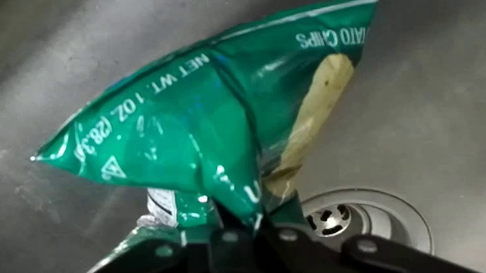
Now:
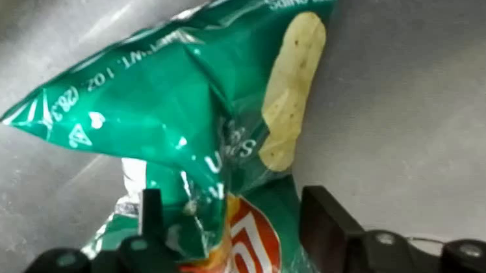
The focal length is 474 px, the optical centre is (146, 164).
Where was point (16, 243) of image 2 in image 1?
[43, 203]
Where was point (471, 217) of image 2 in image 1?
[401, 169]
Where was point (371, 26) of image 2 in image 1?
hidden
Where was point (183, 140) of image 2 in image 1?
moved
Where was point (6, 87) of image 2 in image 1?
[36, 75]
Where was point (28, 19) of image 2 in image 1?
[54, 22]
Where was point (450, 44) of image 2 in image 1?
[373, 34]
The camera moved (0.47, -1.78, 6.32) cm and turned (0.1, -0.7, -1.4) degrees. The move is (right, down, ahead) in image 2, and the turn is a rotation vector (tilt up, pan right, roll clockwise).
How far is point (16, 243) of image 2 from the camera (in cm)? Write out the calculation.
In image 1: (43, 203)
Lens distortion: small
Without the rotation = (43, 203) rotated by (-0.1, 0.7, 1.4) degrees = (48, 201)
Disparity in y = 201 - 243 = -42 px
Pixels from centre = 201 - 164 = 37 px
Depth = (focal length · move down - pixels from centre · move ahead) / disparity = (474 · (-1.78) - 37 · 6.32) / (-42) = (-843.72 - 233.84) / (-42) = -1077.56 / (-42) = 25.7 cm
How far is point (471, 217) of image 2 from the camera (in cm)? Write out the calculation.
In image 1: (401, 169)
Lens distortion: small
Without the rotation = (401, 169) rotated by (-0.1, 0.7, 1.4) degrees = (408, 176)
Disparity in x = 408 - 471 = -63 px
Pixels from centre = 408 - 146 = 262 px
Depth = (focal length · move right - pixels from centre · move ahead) / disparity = (474 · 0.47 - 262 · 6.32) / (-63) = (222.78 - 1655.84) / (-63) = -1433.06 / (-63) = 22.7 cm
